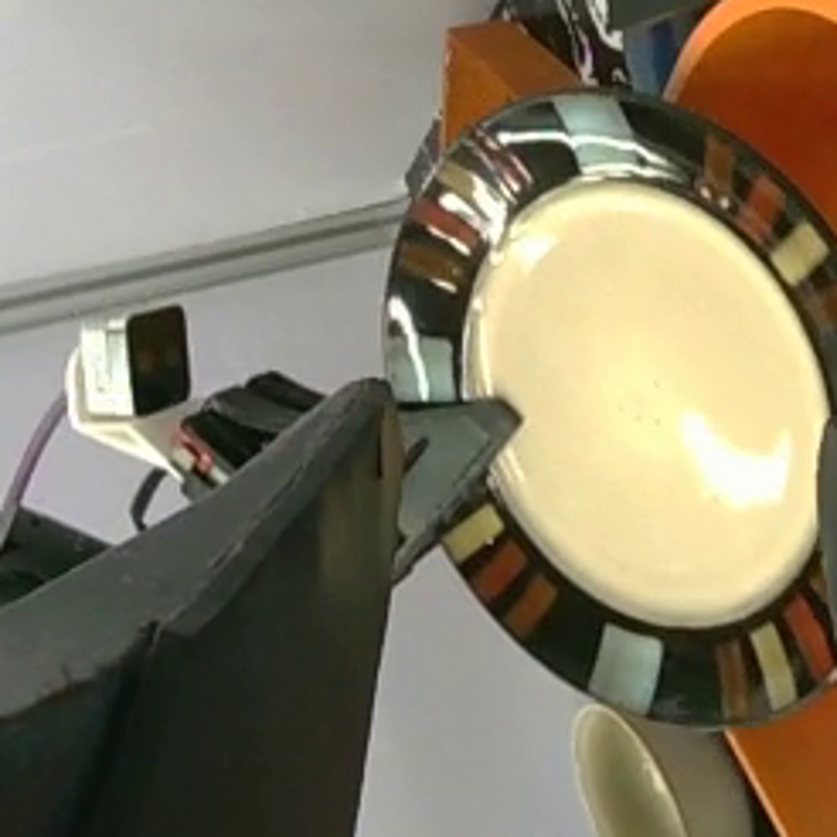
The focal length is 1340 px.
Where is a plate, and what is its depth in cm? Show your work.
Position in the image: (607, 270)
Endpoints: (551, 95), (755, 719)
Size in pixels = sqrt((755 - 551)**2 + (719 - 95)**2) = 656 px
Physical size ~ 21.6 cm
Depth = focal length * physical size / size in pixels = 1340 * 21.6 / 656 = 44.1 cm
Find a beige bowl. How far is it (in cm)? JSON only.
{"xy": [706, 835], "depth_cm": 83.5}
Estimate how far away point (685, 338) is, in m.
0.45
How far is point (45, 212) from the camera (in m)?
0.93
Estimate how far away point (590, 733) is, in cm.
93.0
